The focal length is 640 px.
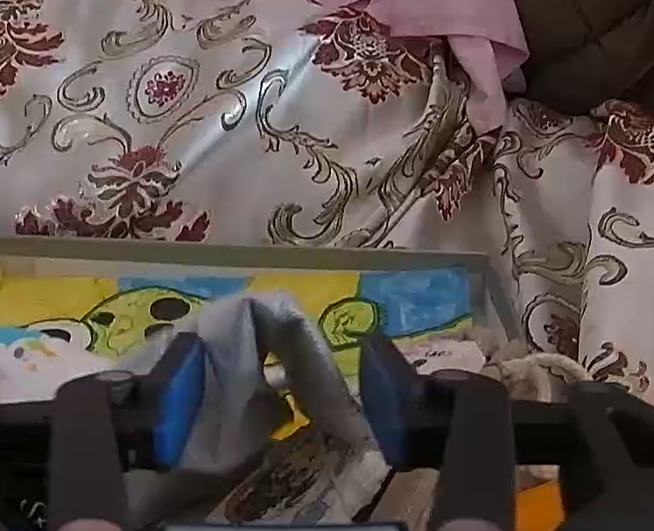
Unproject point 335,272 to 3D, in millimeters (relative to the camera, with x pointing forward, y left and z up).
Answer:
(403, -5, -4)

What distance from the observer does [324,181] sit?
476 mm

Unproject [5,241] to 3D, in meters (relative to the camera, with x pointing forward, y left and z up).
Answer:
(0.409, 0.221, 0.012)

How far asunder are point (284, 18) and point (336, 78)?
0.091 meters

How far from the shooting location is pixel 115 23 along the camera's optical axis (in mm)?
574

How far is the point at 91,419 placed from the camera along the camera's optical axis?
7.9 centimetres

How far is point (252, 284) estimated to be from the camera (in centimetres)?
39.9

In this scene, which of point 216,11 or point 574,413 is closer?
point 574,413

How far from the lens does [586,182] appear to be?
0.453 metres

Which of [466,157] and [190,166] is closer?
[190,166]

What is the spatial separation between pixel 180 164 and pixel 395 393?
1.310 feet

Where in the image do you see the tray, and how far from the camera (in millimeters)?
(237,258), 408 millimeters

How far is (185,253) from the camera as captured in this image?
410 mm

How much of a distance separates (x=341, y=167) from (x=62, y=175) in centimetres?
21.1

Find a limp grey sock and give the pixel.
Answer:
(224,397)

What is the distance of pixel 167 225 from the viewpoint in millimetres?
454

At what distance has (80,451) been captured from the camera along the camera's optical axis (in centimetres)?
7.1

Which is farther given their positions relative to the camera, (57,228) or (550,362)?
(57,228)

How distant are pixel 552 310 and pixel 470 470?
1.002ft
